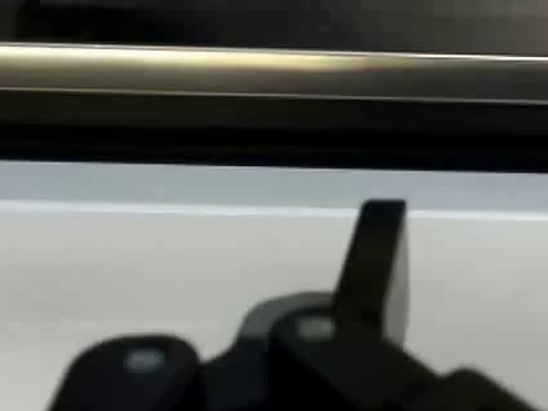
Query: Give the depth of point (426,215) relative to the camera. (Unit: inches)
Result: 12.5
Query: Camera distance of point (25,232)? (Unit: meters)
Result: 0.343
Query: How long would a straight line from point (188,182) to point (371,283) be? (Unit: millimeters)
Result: 217
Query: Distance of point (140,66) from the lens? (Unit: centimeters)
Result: 36.1
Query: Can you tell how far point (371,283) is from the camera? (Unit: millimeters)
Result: 129
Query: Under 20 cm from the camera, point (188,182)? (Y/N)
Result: N
